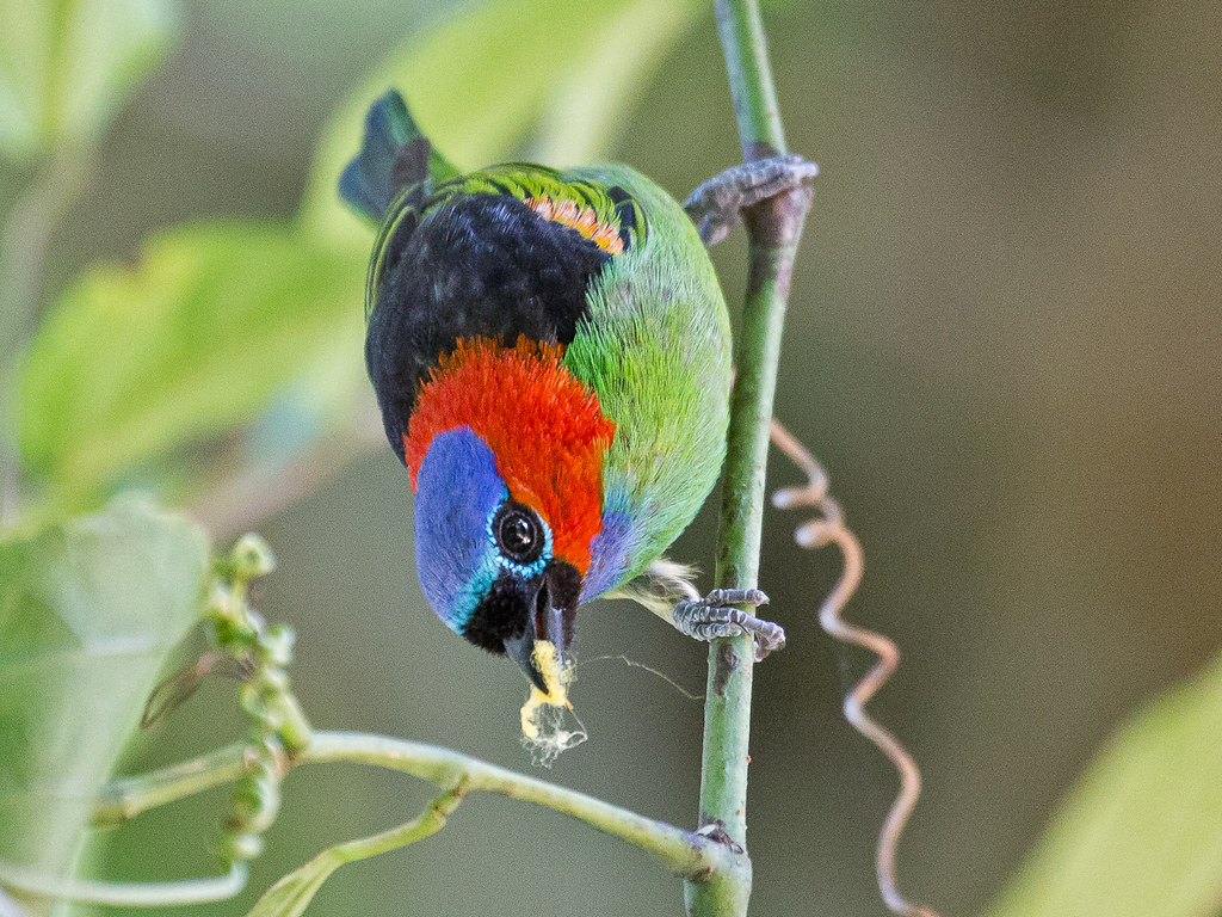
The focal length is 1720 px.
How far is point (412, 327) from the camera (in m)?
0.302
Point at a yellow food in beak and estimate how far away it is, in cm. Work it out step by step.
Pixel: (550, 709)
Endpoints: (549, 641), (550, 765)
Apparent span = sqrt((550 - 549)^2 + (765 - 641)^2) = 124 px
Physical span: about 1.8 cm
Depth = focal length * physical span / apparent span = 1720 * 1.8 / 124 = 25.0 cm
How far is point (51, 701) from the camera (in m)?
0.212
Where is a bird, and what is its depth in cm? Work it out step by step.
Pixel: (549, 383)
Endpoints: (393, 90), (568, 657)
Apparent span = sqrt((568 - 393)^2 + (657 - 90)^2) = 593 px
Physical span: about 10.4 cm
Depth = focal length * physical span / apparent span = 1720 * 10.4 / 593 = 30.2 cm
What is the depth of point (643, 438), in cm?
30.4
